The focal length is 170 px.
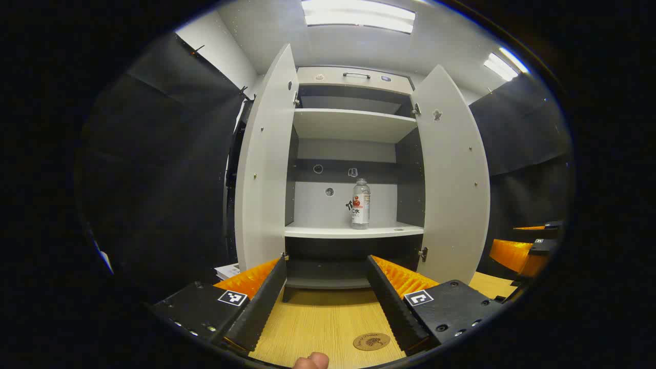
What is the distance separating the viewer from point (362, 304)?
1.475ft

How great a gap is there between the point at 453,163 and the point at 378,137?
40.7cm

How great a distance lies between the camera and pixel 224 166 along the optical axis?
0.96m

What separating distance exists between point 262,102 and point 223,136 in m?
0.97

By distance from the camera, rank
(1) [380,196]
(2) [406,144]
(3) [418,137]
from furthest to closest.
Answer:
(1) [380,196] → (2) [406,144] → (3) [418,137]

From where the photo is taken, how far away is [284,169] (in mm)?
427

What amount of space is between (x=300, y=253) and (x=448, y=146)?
2.435 ft

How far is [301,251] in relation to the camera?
0.69 meters

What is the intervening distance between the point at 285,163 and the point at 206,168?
2.312 feet

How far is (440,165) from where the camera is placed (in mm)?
395

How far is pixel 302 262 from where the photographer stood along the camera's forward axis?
0.62 metres

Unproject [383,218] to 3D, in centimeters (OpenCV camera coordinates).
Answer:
(26.4, 16.6, 72.3)

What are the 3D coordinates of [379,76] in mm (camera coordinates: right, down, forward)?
(228, -543, 527)

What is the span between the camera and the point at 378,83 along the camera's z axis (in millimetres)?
522

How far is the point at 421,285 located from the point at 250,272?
0.444ft

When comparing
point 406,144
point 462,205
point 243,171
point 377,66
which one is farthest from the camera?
point 377,66

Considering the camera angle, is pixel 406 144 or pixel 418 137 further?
pixel 406 144

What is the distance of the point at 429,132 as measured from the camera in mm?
434

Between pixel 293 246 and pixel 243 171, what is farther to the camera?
pixel 293 246

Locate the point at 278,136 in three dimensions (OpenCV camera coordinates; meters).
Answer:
(-0.113, -0.132, 0.351)

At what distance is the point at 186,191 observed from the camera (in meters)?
0.64

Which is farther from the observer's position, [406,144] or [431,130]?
[406,144]

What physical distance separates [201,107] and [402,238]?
1.35 meters
